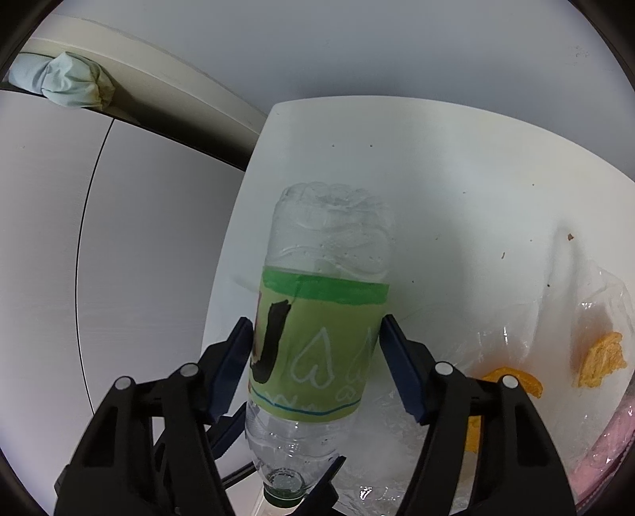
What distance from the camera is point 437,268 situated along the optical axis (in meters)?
0.126

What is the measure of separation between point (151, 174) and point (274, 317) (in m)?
0.260

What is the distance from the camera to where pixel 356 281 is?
0.100m

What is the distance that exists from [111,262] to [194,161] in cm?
17.0

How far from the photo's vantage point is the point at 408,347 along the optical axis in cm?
9.1

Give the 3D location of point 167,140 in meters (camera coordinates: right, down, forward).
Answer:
(-0.187, -0.151, 0.233)

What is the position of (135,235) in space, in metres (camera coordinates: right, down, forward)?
(-0.224, -0.033, 0.239)

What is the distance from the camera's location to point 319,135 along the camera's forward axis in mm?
174

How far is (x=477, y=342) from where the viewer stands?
110 mm

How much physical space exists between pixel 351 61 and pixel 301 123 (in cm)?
7.3

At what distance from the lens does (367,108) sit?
0.507 feet

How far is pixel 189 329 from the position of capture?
346 mm

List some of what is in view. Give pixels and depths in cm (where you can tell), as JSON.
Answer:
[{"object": "pale grey wall", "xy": [357, 48]}, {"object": "small white square table", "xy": [457, 191], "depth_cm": 12.2}]

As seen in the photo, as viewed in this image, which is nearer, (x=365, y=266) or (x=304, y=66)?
(x=365, y=266)

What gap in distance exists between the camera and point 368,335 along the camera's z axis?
0.105m

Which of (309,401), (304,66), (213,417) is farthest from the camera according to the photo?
(304,66)

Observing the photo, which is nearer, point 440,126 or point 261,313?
point 261,313

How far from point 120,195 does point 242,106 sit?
7.36 inches
